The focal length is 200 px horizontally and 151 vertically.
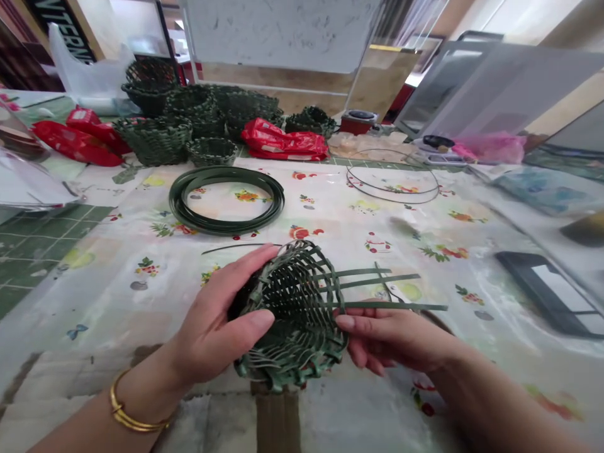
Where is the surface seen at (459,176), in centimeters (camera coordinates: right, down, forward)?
(47.8, -20.6, 70.1)

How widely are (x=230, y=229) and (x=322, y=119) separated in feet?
1.989

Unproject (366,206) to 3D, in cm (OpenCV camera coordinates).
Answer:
(14.3, -6.0, 48.8)

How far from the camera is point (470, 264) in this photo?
413mm

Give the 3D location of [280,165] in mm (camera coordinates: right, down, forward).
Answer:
(-65, -232, 563)

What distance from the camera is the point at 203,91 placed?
54.6 cm

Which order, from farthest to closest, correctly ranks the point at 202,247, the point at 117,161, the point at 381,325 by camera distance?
the point at 117,161, the point at 202,247, the point at 381,325

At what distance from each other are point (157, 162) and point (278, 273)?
475 millimetres

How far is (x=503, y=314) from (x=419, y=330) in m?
0.257

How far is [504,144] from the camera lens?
0.762m

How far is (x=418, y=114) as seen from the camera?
1.904 meters

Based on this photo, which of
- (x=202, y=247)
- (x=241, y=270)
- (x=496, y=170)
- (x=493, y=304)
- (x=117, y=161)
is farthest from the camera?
(x=496, y=170)

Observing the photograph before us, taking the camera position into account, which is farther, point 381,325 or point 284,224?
point 284,224

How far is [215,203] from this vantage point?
1.294 ft

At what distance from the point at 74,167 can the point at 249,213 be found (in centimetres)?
45.4

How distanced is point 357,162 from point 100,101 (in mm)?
916

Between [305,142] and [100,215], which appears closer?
[100,215]

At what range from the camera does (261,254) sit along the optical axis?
6.80 inches

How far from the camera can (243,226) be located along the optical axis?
357 millimetres

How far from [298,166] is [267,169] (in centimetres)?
9.6

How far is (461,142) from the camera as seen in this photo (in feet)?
2.729

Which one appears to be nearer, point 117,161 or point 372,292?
point 372,292

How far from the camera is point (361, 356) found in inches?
7.32
